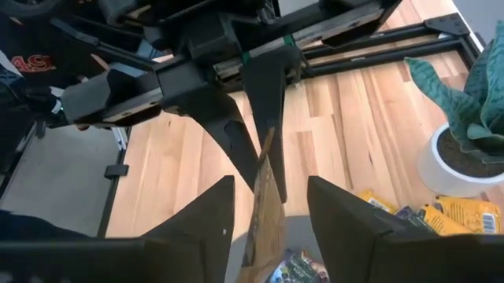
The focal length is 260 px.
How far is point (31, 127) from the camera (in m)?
2.11
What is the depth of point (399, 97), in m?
0.47
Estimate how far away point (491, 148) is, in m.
0.24
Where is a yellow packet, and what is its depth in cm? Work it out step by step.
Position in the image: (475, 213)
Endpoints: (467, 227), (470, 200)
Size in the image = sqrt((470 - 467)^2 + (227 - 200)^2) = 27 px
Physical size ≈ 3.9 cm
Distance from the camera = focal length * physical size / size in the image = 260 * 3.9 / 27 = 37.6 cm
